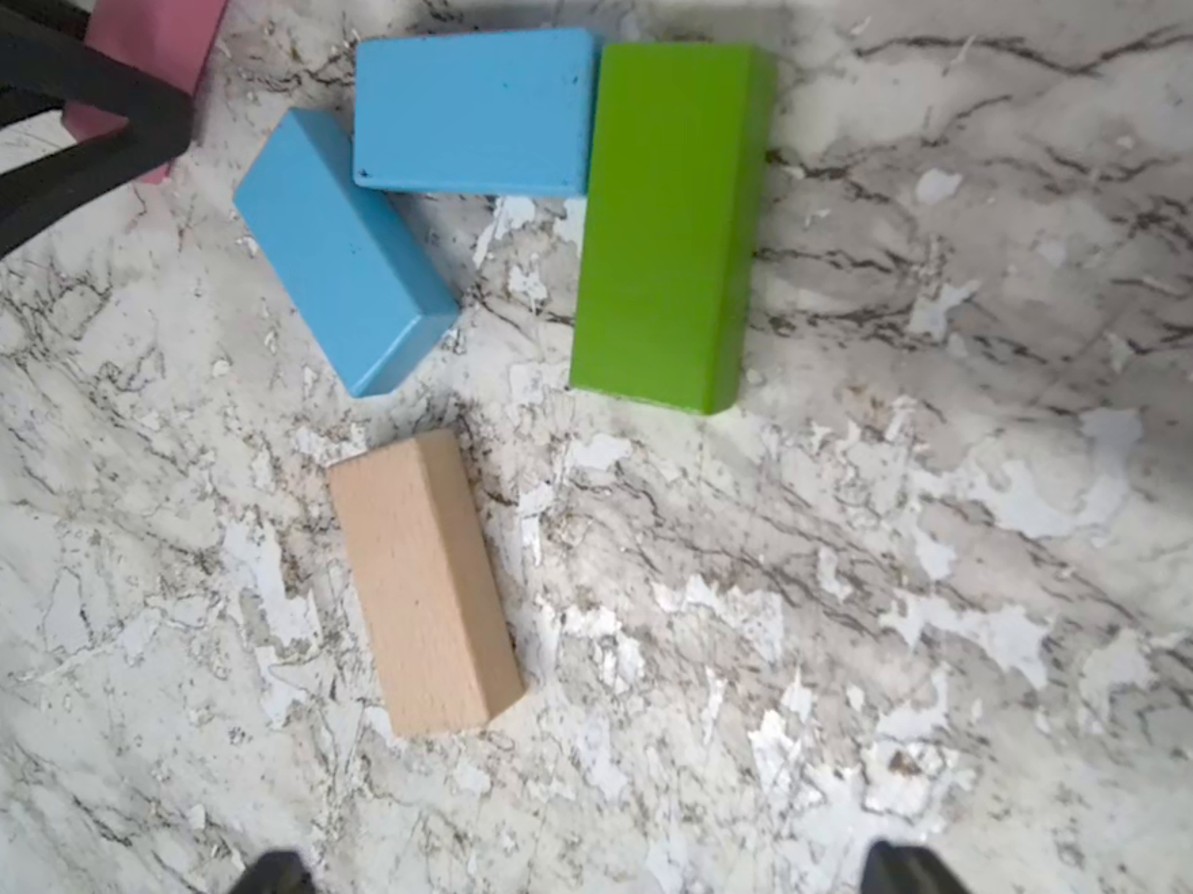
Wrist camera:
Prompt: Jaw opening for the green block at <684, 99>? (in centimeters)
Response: 3.1 centimeters

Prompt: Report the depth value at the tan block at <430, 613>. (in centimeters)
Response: 19.8 centimeters

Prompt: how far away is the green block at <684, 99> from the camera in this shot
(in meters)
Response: 0.159 meters

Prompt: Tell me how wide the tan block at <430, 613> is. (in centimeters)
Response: 3.1 centimeters

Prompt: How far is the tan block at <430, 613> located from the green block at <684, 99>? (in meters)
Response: 0.112 meters

